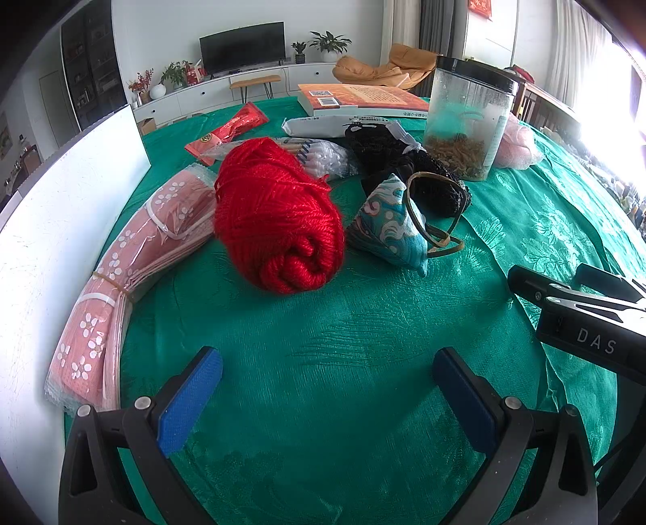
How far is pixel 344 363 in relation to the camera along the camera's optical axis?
11.6 cm

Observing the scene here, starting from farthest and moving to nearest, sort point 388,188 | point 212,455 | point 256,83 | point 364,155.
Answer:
point 256,83
point 364,155
point 388,188
point 212,455

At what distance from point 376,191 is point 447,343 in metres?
0.091

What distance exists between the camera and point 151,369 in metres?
0.110

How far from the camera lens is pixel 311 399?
0.348ft

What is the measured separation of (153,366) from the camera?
4.36 inches

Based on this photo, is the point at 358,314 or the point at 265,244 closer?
the point at 265,244

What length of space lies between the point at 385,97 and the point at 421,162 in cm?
27.3

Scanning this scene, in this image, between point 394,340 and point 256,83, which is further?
point 256,83

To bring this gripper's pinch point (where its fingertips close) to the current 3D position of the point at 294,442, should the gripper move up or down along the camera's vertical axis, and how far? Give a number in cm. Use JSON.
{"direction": "down", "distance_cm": 3.8}

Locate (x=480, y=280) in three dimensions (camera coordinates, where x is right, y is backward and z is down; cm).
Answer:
(10.1, -14.1, 0.1)

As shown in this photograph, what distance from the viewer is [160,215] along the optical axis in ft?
0.456

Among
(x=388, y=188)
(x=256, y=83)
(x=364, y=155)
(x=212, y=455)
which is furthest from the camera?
(x=256, y=83)

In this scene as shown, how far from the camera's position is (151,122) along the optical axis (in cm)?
178.4

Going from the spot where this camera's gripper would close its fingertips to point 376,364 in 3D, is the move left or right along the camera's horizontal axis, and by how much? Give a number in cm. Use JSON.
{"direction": "right", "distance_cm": 2.5}

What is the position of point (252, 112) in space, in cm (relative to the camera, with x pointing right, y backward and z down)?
(-10.2, -27.8, -23.0)

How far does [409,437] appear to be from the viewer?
93mm

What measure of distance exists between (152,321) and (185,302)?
1.06 inches

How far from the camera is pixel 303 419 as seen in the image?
10.1cm

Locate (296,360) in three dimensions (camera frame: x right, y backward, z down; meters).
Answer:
(-0.015, -0.117, 0.040)

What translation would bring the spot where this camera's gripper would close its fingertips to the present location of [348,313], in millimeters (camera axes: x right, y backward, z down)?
(12, -1, -17)

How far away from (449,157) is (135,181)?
0.364m

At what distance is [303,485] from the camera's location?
8.1 cm

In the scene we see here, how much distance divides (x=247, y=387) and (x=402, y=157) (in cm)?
18.4

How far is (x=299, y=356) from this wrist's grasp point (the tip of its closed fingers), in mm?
18

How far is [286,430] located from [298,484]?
0.090 ft

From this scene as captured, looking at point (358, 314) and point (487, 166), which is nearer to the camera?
point (358, 314)
